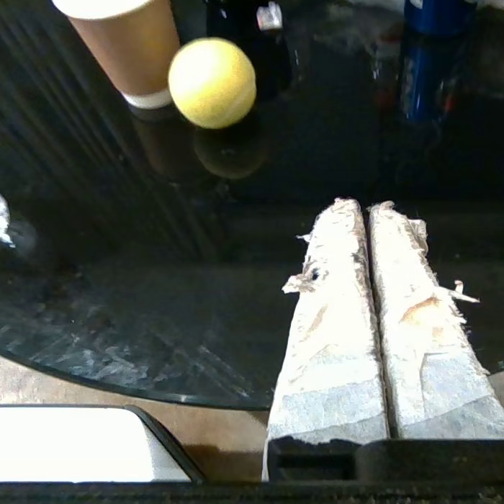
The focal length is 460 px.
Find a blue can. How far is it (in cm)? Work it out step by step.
Location: (435, 11)
Edges: (405, 10), (474, 10)
Size in pixels = 474 - 405 = 69 px
Real size ~ 6.2 cm
Depth = focal length * real size / size in pixels = 460 * 6.2 / 69 = 41.3 cm
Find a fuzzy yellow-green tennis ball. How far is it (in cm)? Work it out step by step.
Location: (212, 73)
Edges: (212, 38), (212, 128)
Size in pixels = 128 - 38 = 90 px
Real size ~ 6.5 cm
Depth = focal length * real size / size in pixels = 460 * 6.5 / 90 = 33.2 cm
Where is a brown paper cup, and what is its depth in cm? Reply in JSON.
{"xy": [119, 15], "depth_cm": 32.1}
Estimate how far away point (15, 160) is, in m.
0.380
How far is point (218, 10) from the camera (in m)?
0.452
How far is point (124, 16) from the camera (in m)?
0.324
